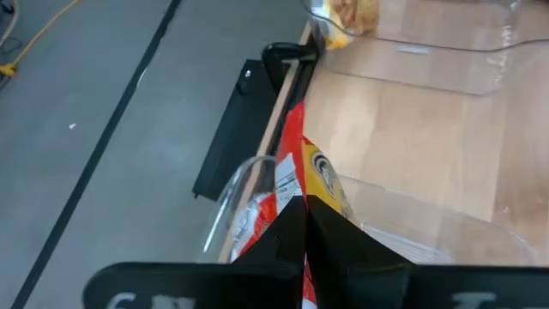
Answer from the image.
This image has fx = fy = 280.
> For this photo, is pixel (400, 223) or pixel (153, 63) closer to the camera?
pixel (400, 223)
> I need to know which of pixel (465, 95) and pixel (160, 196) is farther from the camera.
pixel (160, 196)
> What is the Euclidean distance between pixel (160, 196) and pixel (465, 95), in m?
1.29 m
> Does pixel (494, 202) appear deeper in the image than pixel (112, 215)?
no
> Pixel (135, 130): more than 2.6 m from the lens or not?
no
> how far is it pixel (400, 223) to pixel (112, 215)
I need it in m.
1.41 m
